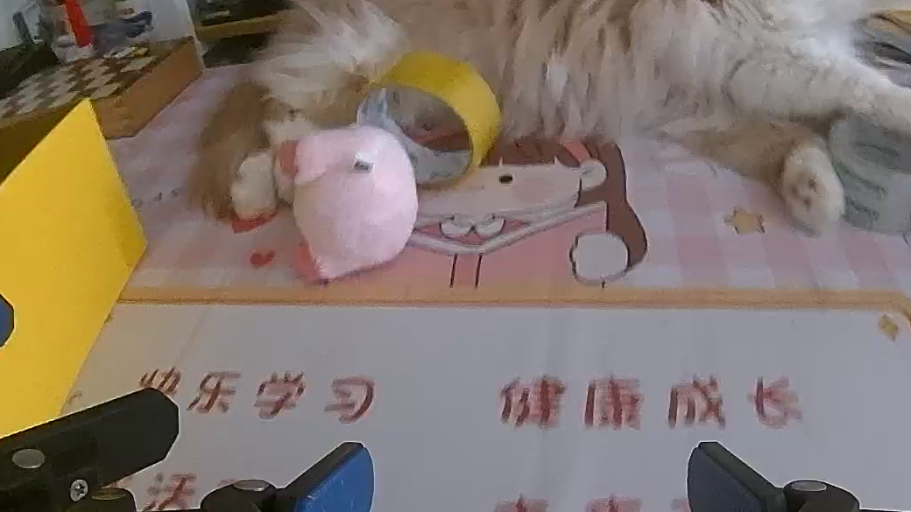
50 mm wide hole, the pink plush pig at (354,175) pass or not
No.
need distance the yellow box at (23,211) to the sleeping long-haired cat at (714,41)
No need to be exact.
About 443 mm.
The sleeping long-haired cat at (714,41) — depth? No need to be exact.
About 417 mm.
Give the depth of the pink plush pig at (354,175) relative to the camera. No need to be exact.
About 322 mm.
